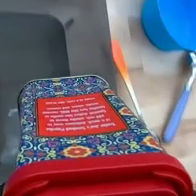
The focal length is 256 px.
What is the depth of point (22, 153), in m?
0.07
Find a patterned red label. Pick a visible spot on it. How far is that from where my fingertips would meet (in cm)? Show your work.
Where the fingertips would meet: pixel (84, 178), depth ≈ 11.0 cm
Patterned red label: pixel (78, 123), depth ≈ 7.8 cm
Forward = object depth − fingertip depth = 7.8 − 11.0 = -3.2 cm
Right of the fingertips ≈ -0.5 cm
Down from the fingertips ≈ -2.2 cm
Distance = √(forward² + right² + down²) = √((-3.2)² + (-0.5)² + (-2.2)²) = 3.9 cm
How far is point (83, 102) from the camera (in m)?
0.09
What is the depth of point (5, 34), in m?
0.29
